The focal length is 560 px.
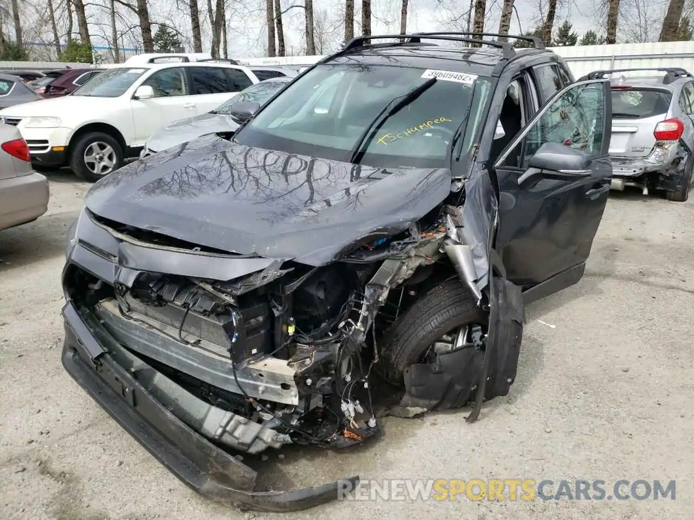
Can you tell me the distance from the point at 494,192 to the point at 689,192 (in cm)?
750

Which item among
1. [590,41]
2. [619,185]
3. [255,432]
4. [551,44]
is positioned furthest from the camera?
[590,41]

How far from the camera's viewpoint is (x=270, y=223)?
2.41 metres

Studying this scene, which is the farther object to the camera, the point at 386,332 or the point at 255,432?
the point at 386,332

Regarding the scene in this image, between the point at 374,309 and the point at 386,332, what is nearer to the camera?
the point at 374,309

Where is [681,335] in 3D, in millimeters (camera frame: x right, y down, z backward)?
(2473, 556, -4168)

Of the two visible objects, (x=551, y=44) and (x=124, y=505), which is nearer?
(x=124, y=505)

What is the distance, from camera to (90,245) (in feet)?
8.73

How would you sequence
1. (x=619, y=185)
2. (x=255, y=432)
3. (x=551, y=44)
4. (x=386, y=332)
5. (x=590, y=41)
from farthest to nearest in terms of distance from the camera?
(x=590, y=41) > (x=551, y=44) > (x=619, y=185) > (x=386, y=332) > (x=255, y=432)

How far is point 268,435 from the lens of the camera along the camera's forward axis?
92.9 inches

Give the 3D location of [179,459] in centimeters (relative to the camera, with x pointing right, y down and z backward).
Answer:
(-70, 83, -235)

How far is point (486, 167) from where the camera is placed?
10.5 feet

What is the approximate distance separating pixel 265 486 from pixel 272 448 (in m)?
0.21

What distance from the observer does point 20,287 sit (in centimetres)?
474

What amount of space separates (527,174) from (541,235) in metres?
0.52

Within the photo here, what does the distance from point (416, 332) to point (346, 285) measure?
0.53 metres

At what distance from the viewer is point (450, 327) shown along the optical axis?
9.58 ft

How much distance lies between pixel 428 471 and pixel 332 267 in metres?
1.09

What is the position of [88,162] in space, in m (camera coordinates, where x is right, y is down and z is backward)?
(-4.06, -1.53, -8.84)

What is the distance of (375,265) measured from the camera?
262 centimetres

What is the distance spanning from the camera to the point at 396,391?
3.22 metres

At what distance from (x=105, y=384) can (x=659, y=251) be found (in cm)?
570

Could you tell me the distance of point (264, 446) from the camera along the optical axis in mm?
2365
